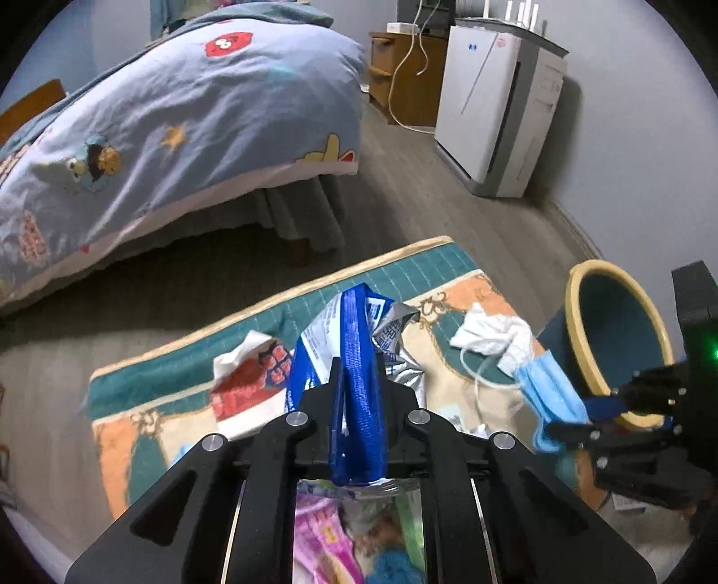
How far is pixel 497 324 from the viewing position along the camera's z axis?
0.257m

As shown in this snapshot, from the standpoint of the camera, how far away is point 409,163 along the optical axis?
36.51 inches

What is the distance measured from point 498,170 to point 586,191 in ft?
1.008

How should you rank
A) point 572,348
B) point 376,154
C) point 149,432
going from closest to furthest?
point 149,432 → point 572,348 → point 376,154

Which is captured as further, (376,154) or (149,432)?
(376,154)

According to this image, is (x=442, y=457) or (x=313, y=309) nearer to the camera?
(x=442, y=457)

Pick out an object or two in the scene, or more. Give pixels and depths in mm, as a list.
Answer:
- blue wipes packet (355, 350): 129 mm
- blue cartoon quilt (179, 121): 273 mm

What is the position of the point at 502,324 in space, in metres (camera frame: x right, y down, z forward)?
(0.147, 0.028, 0.256)

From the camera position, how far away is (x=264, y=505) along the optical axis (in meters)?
0.044

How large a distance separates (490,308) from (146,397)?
38.3 cm

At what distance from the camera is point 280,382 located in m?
0.216

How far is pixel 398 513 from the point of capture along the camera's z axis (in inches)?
6.75

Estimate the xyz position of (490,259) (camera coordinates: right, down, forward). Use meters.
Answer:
(0.339, -0.097, 0.654)

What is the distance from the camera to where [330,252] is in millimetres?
645

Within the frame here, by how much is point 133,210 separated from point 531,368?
56.5 centimetres

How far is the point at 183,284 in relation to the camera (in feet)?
1.894

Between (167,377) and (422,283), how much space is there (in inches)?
11.47

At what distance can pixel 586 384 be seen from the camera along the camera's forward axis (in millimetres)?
214
